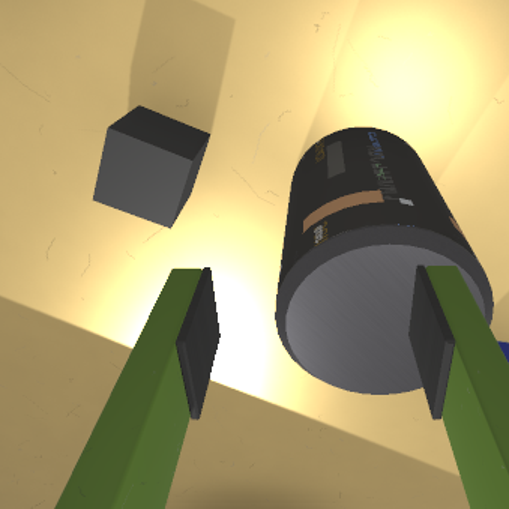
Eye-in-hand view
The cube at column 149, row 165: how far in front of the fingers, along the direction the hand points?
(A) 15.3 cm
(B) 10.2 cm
(B) 10.2 cm
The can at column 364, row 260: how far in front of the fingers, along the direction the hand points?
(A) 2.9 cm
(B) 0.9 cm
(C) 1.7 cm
(A) 2.9 cm
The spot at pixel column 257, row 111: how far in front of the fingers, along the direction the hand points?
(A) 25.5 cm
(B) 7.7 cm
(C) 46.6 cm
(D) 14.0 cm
(D) 14.0 cm
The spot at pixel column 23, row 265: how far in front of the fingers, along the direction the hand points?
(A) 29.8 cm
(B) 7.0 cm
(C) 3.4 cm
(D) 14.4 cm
(D) 14.4 cm
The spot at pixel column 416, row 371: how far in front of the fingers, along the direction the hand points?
3.0 cm
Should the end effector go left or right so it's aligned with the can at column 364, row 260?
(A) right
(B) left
(A) right
